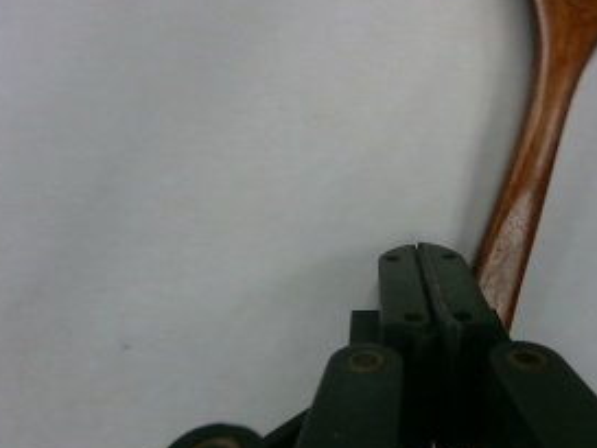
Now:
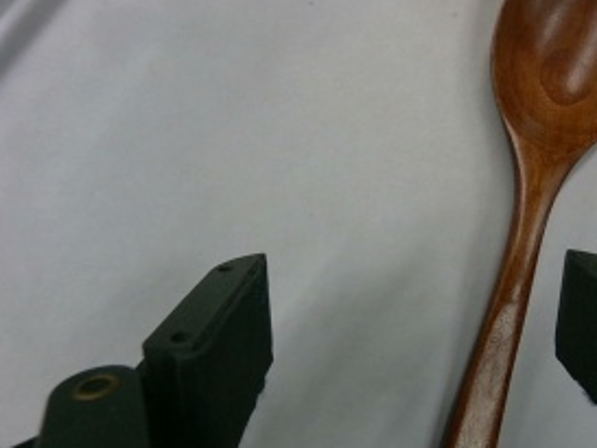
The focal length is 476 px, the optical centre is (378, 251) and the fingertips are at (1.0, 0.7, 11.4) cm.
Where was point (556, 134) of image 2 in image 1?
out of view
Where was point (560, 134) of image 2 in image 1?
out of view
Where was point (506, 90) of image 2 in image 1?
out of view
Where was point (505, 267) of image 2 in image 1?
[519, 154]
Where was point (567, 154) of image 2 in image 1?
out of view
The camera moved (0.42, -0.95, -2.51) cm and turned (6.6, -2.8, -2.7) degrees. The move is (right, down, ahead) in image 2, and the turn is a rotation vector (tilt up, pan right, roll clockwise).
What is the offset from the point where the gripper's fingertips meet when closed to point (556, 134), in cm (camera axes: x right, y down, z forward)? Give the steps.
Same point in image 1: out of view, so can't triangulate
Depth ≈ 13.1 cm
Right of the camera = (x - centre x) * depth / focal length = (556 - 378) * 13.1 / 476 = 4.9 cm
Down from the camera = (y - centre y) * depth / focal length = (134 - 251) * 13.1 / 476 = -3.2 cm
From the fingertips = (right, down, depth) - fingertips = (4.9, -3.2, 13.1) - (1.0, 0.7, 11.4) = (3.9, -3.9, 1.7) cm
Between the fingers? no
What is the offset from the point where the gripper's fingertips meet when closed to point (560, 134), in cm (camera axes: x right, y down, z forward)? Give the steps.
Same point in image 1: out of view, so can't triangulate
Depth ≈ 13.1 cm
Right of the camera = (x - centre x) * depth / focal length = (560 - 378) * 13.1 / 476 = 5.0 cm
Down from the camera = (y - centre y) * depth / focal length = (134 - 251) * 13.1 / 476 = -3.2 cm
From the fingertips = (right, down, depth) - fingertips = (5.0, -3.2, 13.1) - (1.0, 0.7, 11.4) = (4.0, -3.9, 1.7) cm
Between the fingers? no
